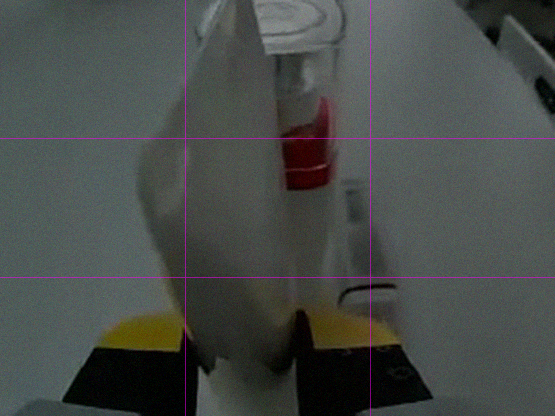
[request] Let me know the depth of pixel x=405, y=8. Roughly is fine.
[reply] 50 centimeters
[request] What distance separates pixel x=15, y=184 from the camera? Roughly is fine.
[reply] 28 centimeters
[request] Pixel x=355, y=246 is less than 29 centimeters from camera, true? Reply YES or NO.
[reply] YES
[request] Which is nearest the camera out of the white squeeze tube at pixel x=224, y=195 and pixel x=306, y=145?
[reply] the white squeeze tube at pixel x=224, y=195
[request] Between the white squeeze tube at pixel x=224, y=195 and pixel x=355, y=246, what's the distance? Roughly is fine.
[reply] 15 centimeters
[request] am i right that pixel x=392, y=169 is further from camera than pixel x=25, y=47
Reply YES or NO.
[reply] NO
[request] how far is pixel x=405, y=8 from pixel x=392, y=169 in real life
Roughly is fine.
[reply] 35 centimeters
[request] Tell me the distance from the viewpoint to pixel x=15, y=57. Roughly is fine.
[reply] 43 centimeters
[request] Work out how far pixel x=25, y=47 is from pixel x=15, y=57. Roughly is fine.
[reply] 3 centimeters
